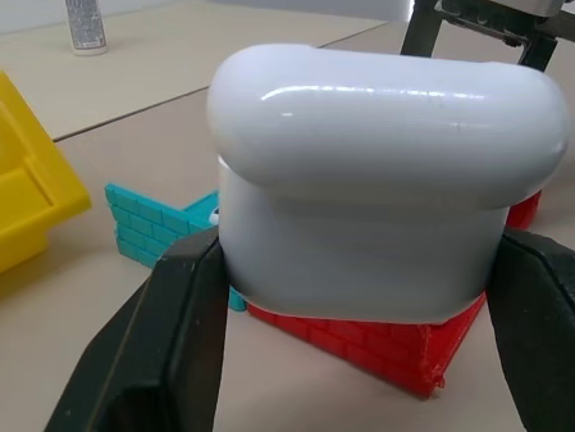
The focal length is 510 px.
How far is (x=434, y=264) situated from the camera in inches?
3.32

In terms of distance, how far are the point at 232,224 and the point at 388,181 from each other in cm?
2.9

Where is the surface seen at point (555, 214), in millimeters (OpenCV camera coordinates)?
(127, -1, 236)

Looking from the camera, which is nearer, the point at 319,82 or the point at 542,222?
the point at 319,82

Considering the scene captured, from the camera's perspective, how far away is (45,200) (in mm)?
194

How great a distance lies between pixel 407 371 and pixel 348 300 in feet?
0.225

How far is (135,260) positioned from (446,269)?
15.6cm

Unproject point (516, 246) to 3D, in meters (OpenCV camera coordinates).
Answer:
(0.038, 0.005, 0.083)

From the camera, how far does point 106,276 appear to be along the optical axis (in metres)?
0.201

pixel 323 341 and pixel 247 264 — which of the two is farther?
pixel 323 341

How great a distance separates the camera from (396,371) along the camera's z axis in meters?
0.149

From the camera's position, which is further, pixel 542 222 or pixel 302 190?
pixel 542 222

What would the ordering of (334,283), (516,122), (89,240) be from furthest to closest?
(89,240)
(334,283)
(516,122)

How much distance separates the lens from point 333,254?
3.32 inches

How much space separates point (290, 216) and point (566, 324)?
0.043 m

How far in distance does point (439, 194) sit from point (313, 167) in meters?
0.018

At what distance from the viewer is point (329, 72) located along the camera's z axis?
71 mm

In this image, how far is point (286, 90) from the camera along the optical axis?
6.9cm

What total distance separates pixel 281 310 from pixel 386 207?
3.0 centimetres

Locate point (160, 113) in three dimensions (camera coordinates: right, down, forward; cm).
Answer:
(-9.3, -7.5, 37.2)

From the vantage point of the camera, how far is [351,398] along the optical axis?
14.7cm

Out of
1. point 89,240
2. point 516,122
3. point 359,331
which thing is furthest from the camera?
point 89,240

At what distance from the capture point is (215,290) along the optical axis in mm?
88
